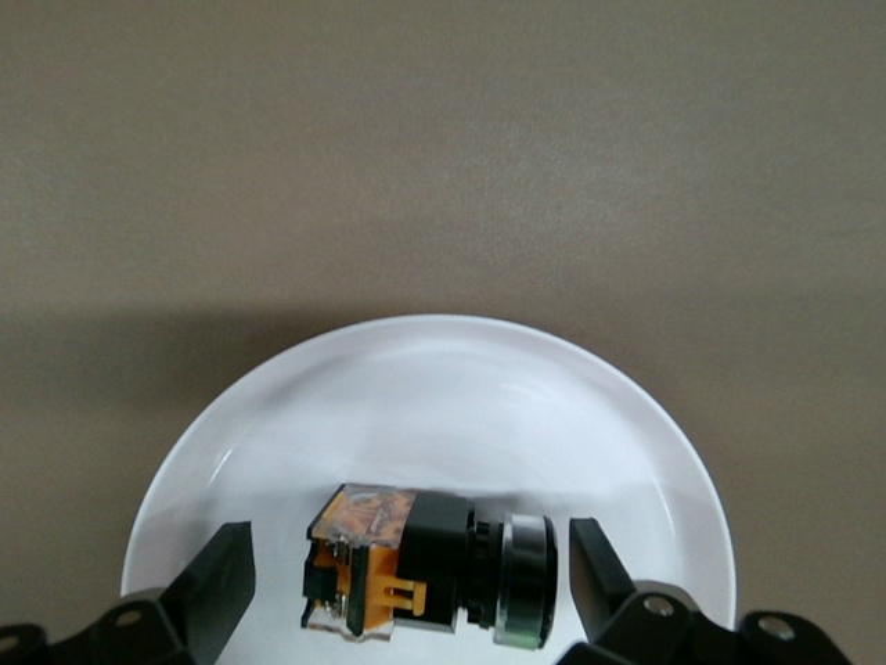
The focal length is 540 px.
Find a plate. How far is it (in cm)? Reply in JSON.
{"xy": [493, 412], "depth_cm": 16.6}
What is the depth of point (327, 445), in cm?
16.5
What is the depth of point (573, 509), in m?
0.172
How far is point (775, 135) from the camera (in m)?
0.167
